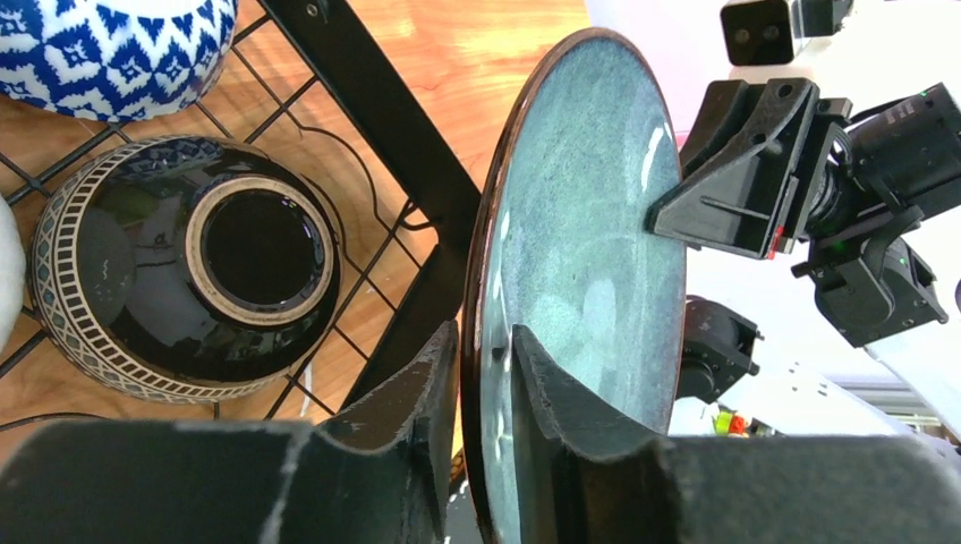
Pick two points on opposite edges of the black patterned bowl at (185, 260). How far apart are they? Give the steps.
Real span ≈ 9.8 cm
Opposite edges: (184, 136), (184, 402)
Apparent span = 402 - 136 = 266 px
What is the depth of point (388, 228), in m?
0.299
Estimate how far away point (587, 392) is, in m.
0.094
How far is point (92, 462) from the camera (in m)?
0.033
